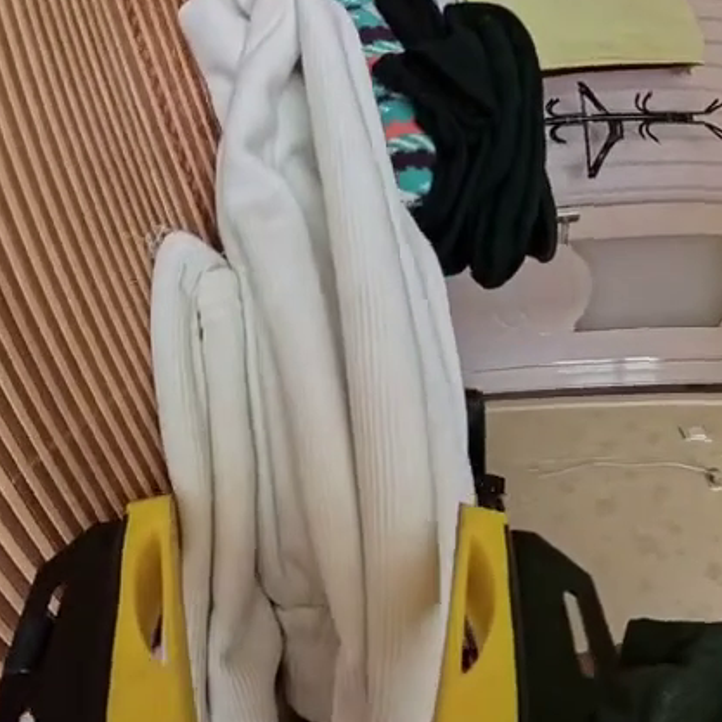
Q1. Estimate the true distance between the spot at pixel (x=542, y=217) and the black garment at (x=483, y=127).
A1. Taking depth into account, the spot at pixel (x=542, y=217) and the black garment at (x=483, y=127) are 154 millimeters apart.

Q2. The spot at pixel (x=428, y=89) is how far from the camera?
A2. From the viewpoint of this photo, the spot at pixel (x=428, y=89) is 609 millimeters away.

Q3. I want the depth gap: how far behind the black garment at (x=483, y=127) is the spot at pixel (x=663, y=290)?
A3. The spot at pixel (x=663, y=290) is more remote from the camera than the black garment at (x=483, y=127) by 1604 millimeters.

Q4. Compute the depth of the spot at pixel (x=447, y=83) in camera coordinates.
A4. The distance from the camera to the spot at pixel (x=447, y=83) is 599 millimeters.

